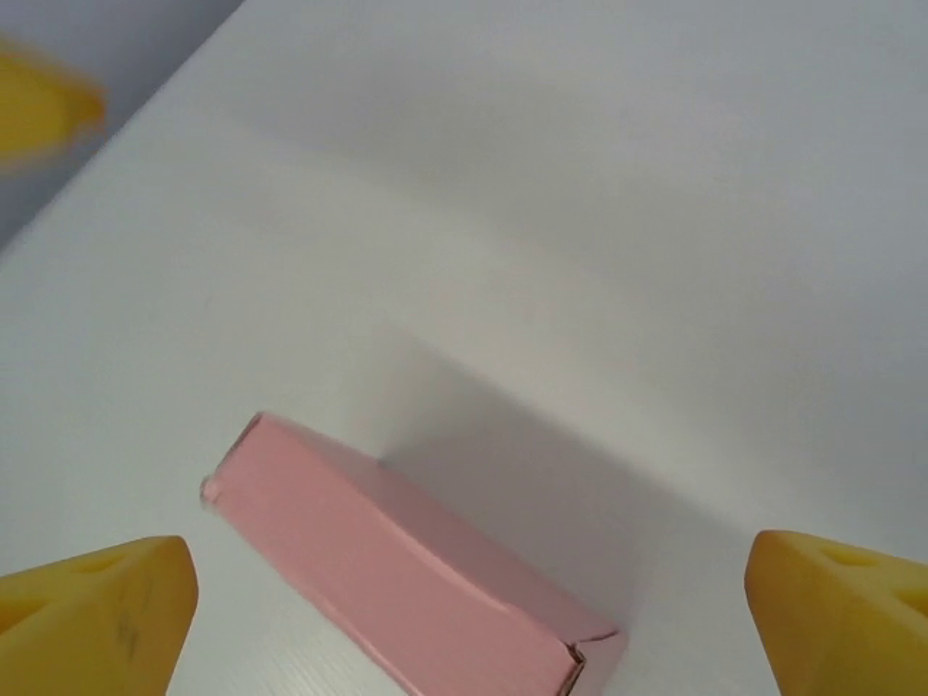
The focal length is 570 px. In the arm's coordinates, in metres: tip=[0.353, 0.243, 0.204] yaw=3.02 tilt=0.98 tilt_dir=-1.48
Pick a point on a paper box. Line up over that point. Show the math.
Paper box: at (405, 566)
Spot straight below the gripper: (590, 613)
Error right in the picture ≈ -0.049 m
Error up in the picture ≈ 0.011 m
Picture right, in the arm's axes = (cos(yaw), sin(yaw)) = (cos(3.02), sin(3.02)) = (-0.993, 0.121)
Picture up, in the arm's axes = (-sin(yaw), cos(yaw)) = (-0.121, -0.993)
Move = error right · picture right + error up · picture up = -0.049 · (-0.993, 0.121) + 0.011 · (-0.121, -0.993) = (0.047, -0.017) m
New position = tip + move = (0.353, 0.243) + (0.047, -0.017) = (0.400, 0.226) m
Distance to move = √(0.047² + (-0.017)²) = 0.050 m
Lined up to begin with (within 0.02 m)? 0.050 ≥ 0.02, so no
